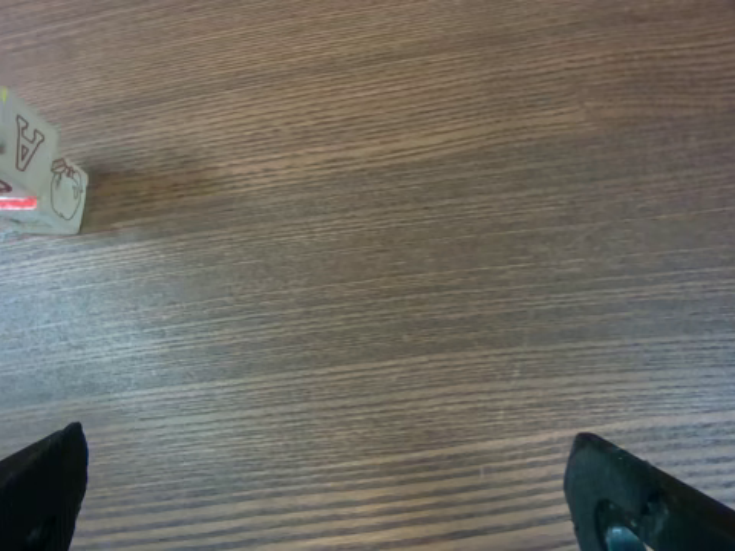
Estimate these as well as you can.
Q1. Is the point at 480,397 or the point at 529,55 the nearer one?
A1. The point at 480,397

Q2. what is distance of the point at 443,429 to the camera
(in m)
A2. 0.192 m

Q3. Which is nearest the camera out of the point at 383,141 and the point at 590,502?
A3. The point at 590,502

